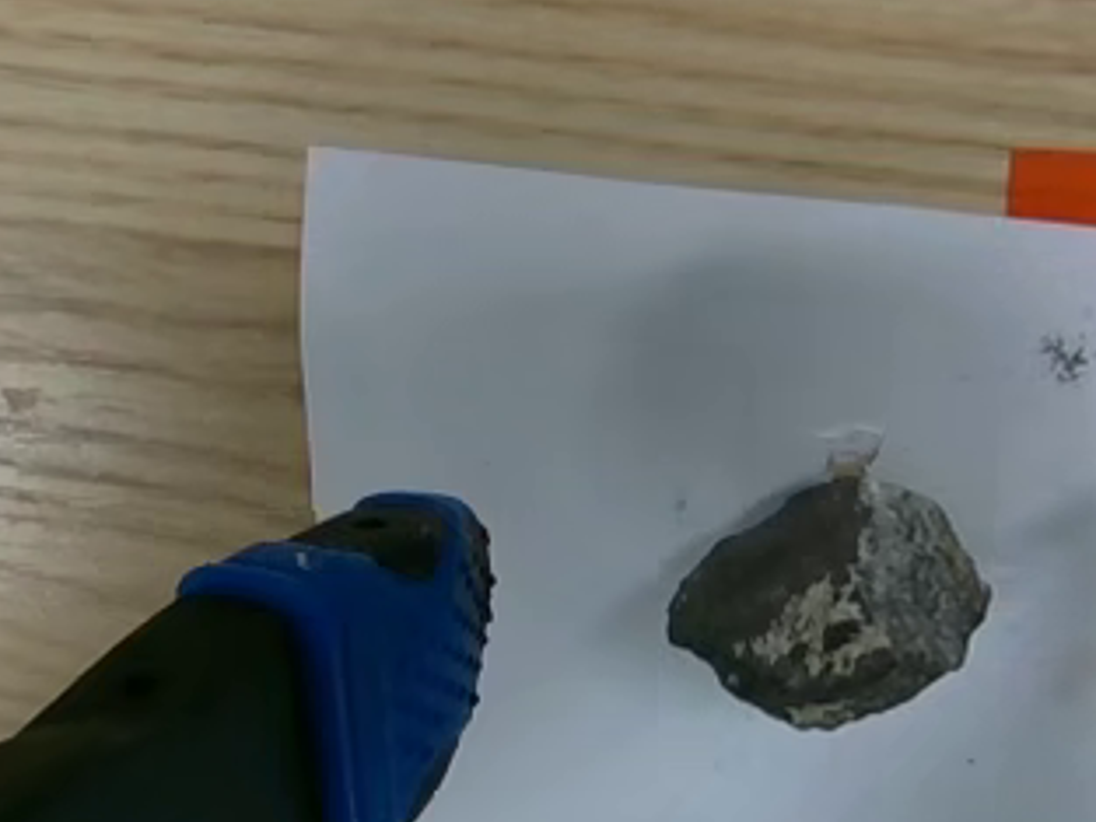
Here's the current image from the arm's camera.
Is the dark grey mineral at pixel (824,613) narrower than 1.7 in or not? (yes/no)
yes
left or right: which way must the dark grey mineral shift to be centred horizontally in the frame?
left
